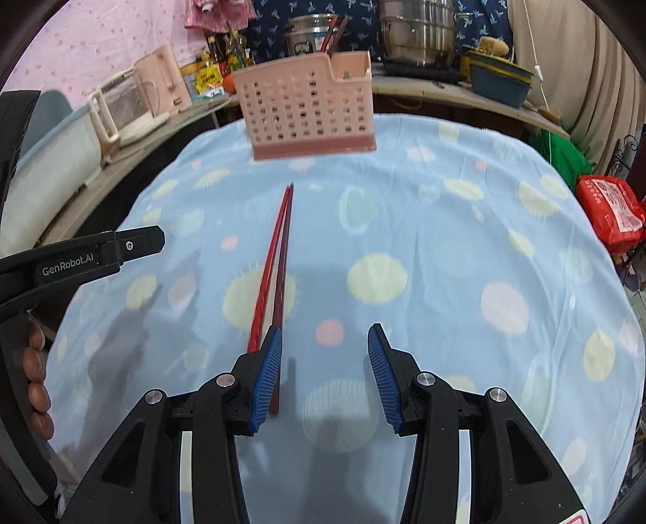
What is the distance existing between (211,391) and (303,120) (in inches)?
12.92

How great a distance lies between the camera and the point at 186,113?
20.04 inches

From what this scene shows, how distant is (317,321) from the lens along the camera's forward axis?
0.176 meters

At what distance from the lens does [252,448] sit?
0.406 feet

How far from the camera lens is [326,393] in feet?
0.474

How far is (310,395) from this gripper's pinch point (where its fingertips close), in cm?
4.6

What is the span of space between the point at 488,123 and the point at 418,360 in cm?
80.9

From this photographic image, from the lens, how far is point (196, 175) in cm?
34.8

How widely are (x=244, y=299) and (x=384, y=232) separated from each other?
0.442 feet

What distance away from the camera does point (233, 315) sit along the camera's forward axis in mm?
187

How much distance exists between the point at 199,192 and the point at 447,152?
14.09 inches

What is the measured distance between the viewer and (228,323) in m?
0.183

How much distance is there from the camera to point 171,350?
6.75 inches

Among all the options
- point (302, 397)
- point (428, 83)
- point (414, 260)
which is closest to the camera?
point (302, 397)

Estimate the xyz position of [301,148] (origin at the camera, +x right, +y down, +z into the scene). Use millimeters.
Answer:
(-33, -175, 324)

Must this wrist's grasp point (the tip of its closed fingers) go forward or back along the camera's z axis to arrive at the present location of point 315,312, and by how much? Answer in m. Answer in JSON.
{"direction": "forward", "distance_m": 0.052}

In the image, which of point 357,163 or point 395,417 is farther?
point 357,163

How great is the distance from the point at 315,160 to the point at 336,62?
0.162 meters

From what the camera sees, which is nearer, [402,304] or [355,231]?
[402,304]

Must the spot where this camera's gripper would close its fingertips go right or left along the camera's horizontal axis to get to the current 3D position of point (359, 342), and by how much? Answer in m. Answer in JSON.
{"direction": "right", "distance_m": 0.022}

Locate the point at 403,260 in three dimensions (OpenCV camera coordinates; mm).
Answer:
(65, -9, 199)

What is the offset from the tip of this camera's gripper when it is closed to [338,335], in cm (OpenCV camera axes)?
(0.8, 0.8, 3.9)

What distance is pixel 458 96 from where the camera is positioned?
0.465 meters

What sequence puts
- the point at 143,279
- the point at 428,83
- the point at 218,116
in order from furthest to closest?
the point at 218,116 → the point at 428,83 → the point at 143,279

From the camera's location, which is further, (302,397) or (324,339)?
(324,339)

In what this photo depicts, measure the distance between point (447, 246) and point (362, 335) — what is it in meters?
0.110

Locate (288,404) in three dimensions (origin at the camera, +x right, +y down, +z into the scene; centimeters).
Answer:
(-2.3, 8.5, 14.2)
